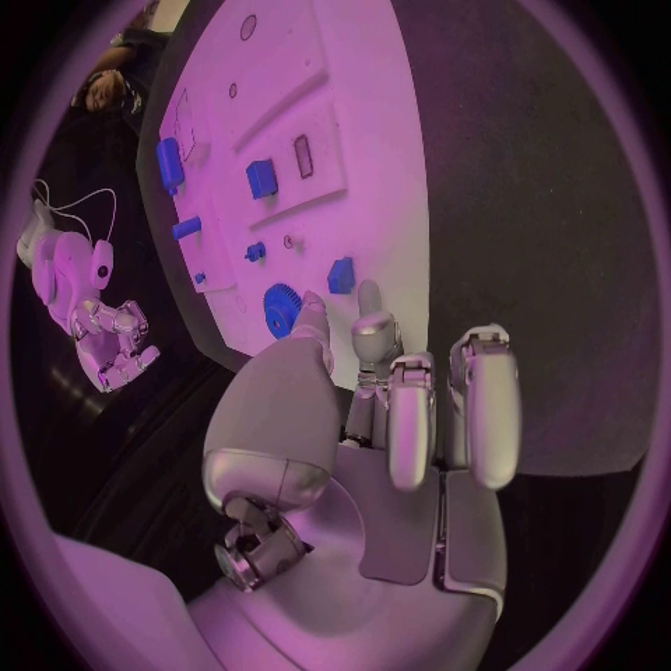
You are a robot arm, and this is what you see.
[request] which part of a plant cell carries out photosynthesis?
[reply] the chloroplast
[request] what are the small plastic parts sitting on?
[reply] a pale board on a dark table
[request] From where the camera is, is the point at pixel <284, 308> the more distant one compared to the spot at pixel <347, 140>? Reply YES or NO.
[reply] YES
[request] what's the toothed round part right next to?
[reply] it's next to the tip of the robot hand's thumb.
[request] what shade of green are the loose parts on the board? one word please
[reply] blue
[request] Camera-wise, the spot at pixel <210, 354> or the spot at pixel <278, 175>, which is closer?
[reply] The spot at pixel <278, 175>
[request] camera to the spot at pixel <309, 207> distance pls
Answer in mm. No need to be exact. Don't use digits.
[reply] One hundred thirty-five millimetres
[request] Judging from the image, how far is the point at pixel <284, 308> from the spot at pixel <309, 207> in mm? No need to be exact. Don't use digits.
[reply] Eighty-one millimetres
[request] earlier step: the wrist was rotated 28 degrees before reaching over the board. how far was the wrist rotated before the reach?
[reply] it was rotated 28 degrees.
